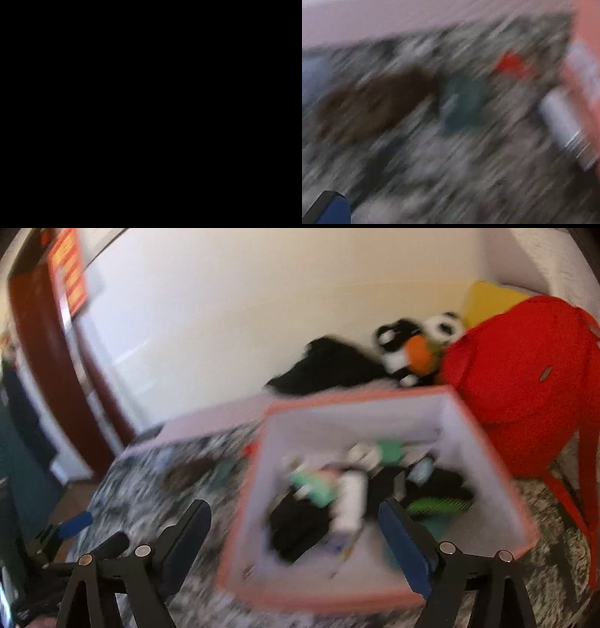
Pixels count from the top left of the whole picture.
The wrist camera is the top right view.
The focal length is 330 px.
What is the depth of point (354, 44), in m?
0.474
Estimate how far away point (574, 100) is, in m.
0.355
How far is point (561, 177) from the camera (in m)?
0.305
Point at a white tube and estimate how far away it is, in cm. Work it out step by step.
Location: (566, 125)
Opposite edges: (553, 137), (580, 123)
Apparent size = √((580 − 553)² + (137 − 123)²) = 30 px
Real size ≈ 3.1 cm
Distance = focal length × real size / apparent size = 330 × 3.1 / 30 = 34.1 cm
